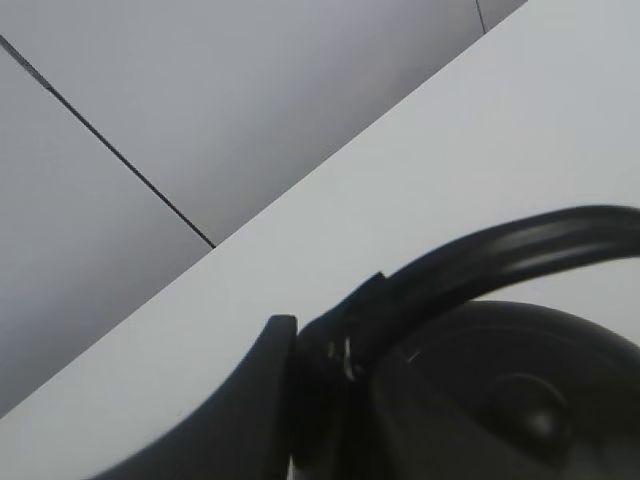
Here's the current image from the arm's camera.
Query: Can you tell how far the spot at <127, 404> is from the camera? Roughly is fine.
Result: Roughly 15 inches.
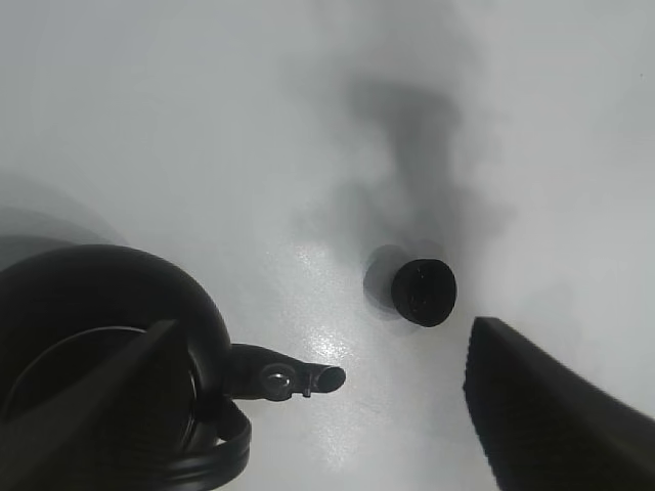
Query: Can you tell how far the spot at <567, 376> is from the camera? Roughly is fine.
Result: Roughly 4 inches.
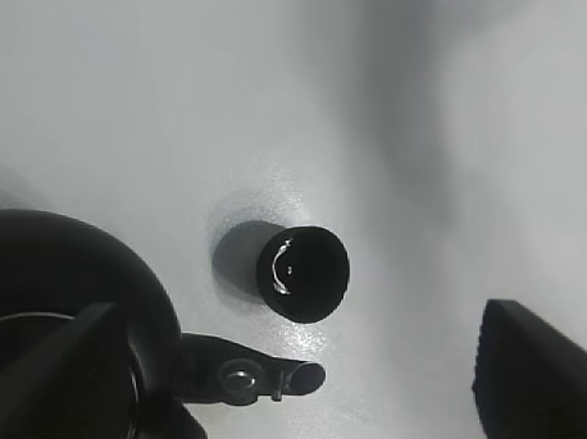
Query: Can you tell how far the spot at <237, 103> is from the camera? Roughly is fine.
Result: Roughly 13 inches.
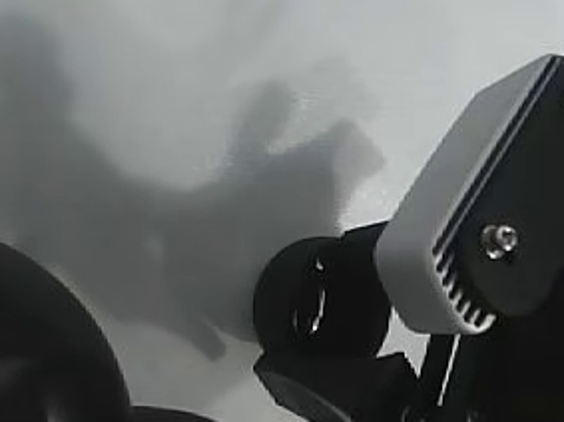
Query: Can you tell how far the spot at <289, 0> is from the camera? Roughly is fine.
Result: Roughly 14 inches.
